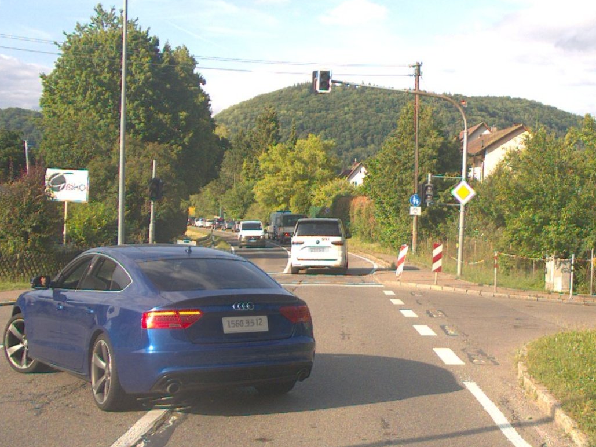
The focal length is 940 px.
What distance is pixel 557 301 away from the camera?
24.0 metres

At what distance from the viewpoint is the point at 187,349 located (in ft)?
24.4

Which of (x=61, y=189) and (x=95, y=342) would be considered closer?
(x=95, y=342)

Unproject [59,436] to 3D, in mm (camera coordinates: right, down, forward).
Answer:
(-1796, 1544, 7255)

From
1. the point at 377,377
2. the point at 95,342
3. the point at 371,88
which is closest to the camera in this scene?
the point at 95,342

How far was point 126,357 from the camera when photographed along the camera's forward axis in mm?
7677

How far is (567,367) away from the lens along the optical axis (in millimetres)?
9755

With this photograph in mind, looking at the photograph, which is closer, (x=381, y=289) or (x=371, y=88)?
(x=381, y=289)

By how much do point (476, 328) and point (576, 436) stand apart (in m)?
8.08

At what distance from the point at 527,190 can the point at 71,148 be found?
114 feet

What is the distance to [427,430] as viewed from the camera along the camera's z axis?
7.35 m

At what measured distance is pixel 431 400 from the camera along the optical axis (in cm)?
856

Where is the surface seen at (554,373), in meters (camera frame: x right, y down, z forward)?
(2.59, 1.45, 9.30)

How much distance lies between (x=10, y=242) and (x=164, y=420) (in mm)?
24161

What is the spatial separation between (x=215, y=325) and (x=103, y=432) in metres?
1.15

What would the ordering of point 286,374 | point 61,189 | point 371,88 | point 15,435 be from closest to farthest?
point 15,435 < point 286,374 < point 371,88 < point 61,189

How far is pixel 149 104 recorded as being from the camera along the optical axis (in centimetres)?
7035

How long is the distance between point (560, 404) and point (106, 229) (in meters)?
32.9

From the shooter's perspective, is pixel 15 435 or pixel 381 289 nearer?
pixel 15 435

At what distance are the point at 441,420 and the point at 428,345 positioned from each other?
4.94m

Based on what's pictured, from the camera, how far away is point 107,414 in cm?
808

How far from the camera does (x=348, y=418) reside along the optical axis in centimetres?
773

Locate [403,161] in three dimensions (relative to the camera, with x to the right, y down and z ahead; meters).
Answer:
(5.97, -3.33, 52.42)
